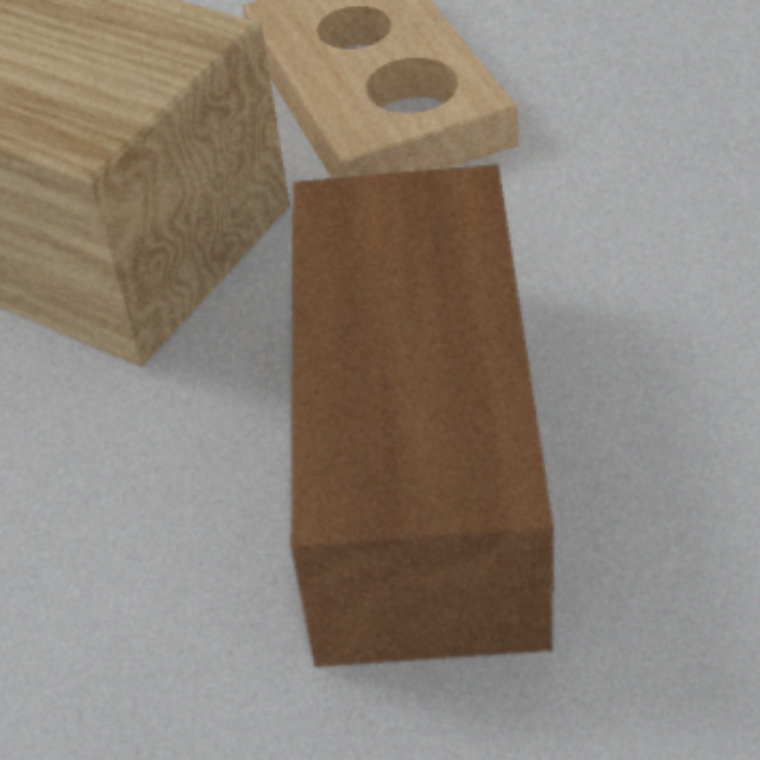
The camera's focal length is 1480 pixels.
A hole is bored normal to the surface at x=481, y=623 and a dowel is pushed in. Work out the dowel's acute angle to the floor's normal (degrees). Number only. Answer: 90
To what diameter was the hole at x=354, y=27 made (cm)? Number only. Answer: 2
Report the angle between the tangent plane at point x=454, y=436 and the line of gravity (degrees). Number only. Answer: 90
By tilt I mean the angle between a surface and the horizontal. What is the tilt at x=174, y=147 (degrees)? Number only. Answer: 90
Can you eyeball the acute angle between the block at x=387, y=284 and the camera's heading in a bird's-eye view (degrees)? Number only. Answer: 3
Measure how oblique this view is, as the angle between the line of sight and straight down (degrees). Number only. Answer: 42
